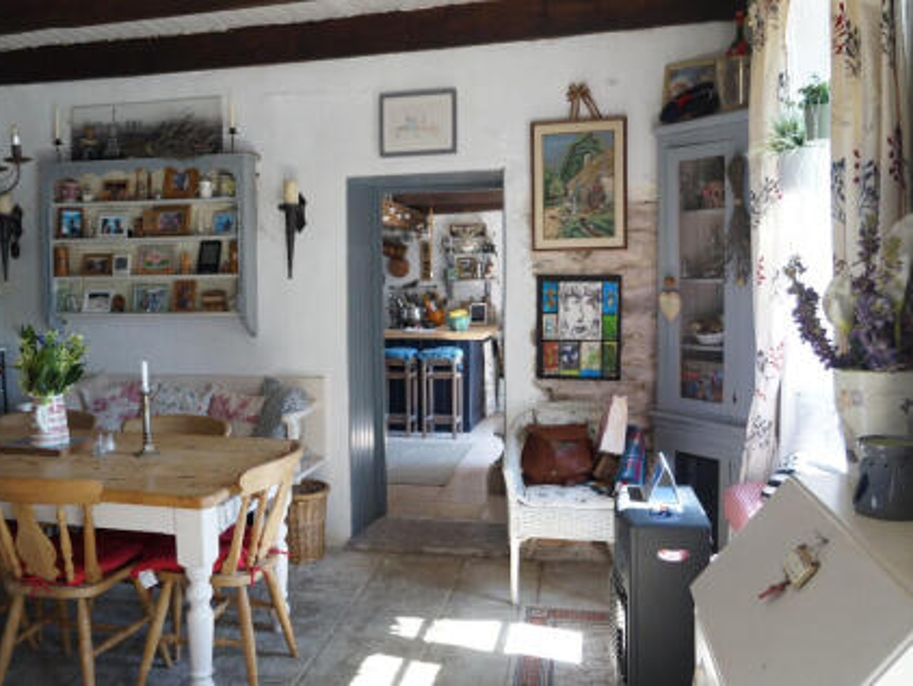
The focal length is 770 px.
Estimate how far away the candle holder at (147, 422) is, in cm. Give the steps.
Endpoints: (150, 390), (146, 454)
Real size ≈ 25.0 cm
Size in pixels = √((150 − 146)² + (454 − 390)²) = 64 px
Depth = focal length × real size ÷ size in pixels = 770 × 25.0 ÷ 64 = 300.8 cm
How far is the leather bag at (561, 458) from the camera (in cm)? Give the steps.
Endpoints: (520, 454), (594, 454)
Real size ≈ 34.1 cm
Size in pixels = 594 − 520 = 74 px
Depth = focal length × real size ÷ size in pixels = 770 × 34.1 ÷ 74 = 354.8 cm
